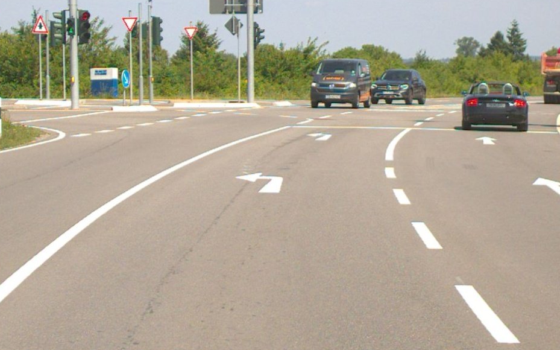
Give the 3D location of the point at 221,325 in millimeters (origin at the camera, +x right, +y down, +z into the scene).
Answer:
(-348, 894, 12378)

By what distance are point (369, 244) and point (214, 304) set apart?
4.69 meters

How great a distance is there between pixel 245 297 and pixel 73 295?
1156 mm

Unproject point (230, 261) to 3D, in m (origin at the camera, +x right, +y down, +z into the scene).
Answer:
(-0.39, 0.68, 16.39)

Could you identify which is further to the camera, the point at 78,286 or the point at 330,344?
the point at 78,286

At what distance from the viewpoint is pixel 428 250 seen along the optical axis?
1749 centimetres

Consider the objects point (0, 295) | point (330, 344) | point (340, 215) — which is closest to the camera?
point (330, 344)

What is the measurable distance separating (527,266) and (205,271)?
8.65ft

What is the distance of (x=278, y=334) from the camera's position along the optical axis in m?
12.0

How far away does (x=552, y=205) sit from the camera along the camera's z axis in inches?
945

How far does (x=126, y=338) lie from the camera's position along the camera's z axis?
11.8 meters

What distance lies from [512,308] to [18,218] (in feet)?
27.6

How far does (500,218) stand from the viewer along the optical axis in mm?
21538

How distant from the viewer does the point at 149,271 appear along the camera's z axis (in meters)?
15.4

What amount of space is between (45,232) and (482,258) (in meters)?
4.34

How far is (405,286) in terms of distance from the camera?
14.7m

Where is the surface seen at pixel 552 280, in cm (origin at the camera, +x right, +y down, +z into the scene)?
(199, 76, 1517)

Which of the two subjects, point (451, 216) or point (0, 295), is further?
point (451, 216)

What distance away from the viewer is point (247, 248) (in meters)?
17.6

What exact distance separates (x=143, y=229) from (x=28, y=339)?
7.66 m

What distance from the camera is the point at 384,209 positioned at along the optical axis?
2260 cm

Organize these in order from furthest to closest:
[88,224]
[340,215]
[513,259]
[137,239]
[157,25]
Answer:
[157,25] → [340,215] → [88,224] → [137,239] → [513,259]

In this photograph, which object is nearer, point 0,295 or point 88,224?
point 0,295
